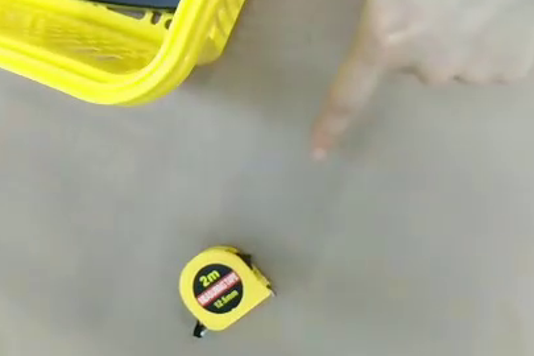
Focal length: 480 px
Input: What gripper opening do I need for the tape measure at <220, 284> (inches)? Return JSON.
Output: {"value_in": 2.4}
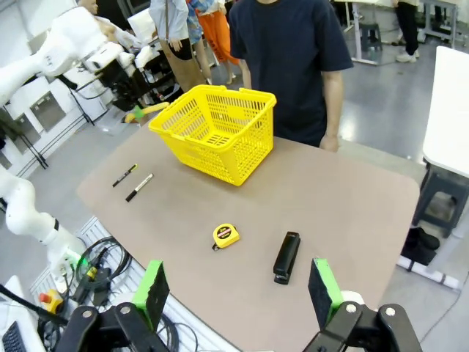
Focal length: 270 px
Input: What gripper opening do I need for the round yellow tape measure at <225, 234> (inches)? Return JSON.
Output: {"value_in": 2.3}
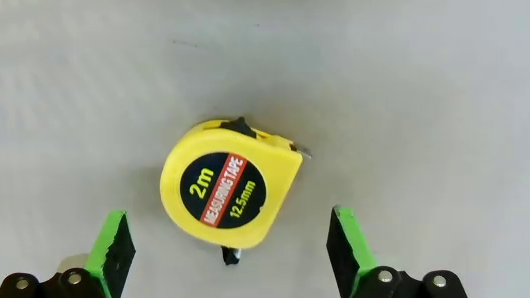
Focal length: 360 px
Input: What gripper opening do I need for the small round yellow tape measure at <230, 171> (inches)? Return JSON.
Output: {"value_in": 2.2}
